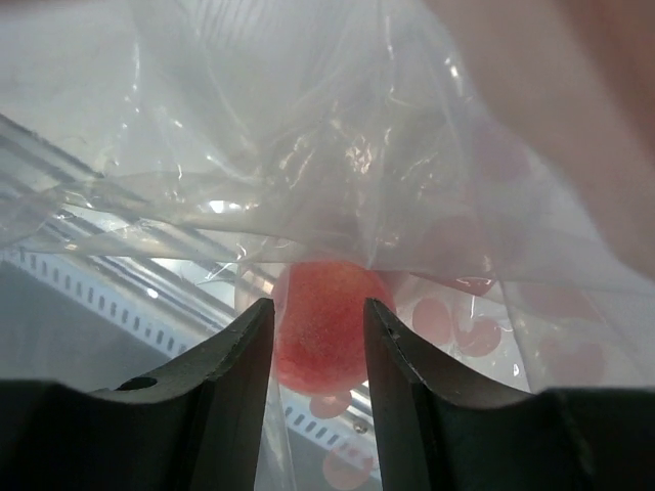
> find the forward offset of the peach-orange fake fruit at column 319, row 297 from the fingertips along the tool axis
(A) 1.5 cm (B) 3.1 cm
(B) 3.1 cm
